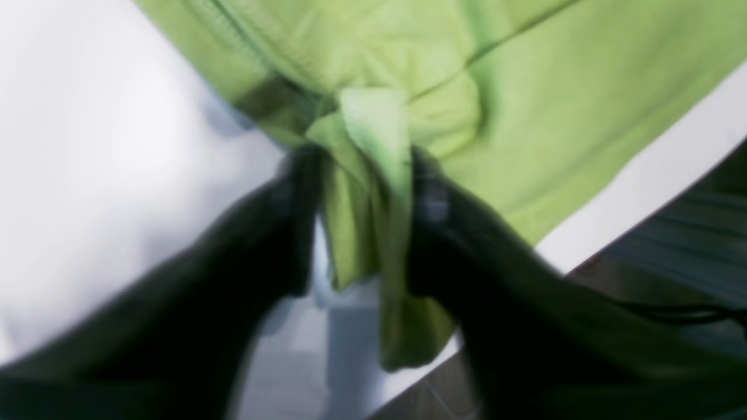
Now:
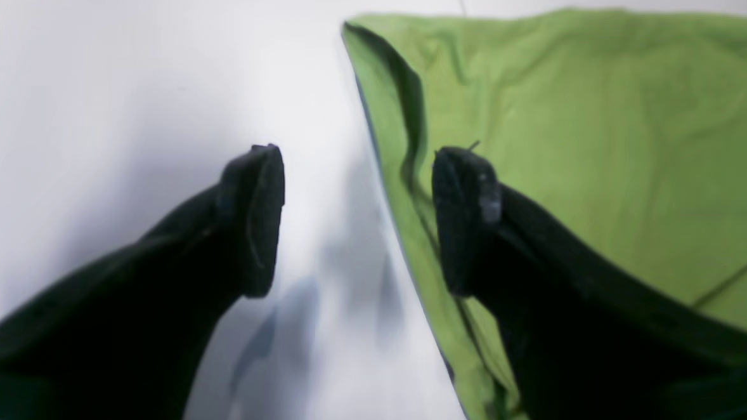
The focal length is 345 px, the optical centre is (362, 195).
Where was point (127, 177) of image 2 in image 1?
out of view
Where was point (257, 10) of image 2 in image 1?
out of view
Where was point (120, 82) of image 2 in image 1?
out of view
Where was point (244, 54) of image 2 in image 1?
out of view
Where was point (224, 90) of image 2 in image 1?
out of view
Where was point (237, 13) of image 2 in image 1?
out of view
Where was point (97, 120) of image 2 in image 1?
out of view
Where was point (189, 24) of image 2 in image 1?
out of view
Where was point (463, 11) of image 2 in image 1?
out of view
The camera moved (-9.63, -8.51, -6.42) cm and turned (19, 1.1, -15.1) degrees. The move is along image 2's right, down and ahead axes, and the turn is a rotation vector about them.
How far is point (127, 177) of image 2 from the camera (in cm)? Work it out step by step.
Match in image 1: out of view, so can't triangulate
Depth ≈ 17.9 cm
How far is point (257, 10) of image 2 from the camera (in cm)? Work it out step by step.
Match in image 1: out of view, so can't triangulate
Depth ≈ 19.9 cm
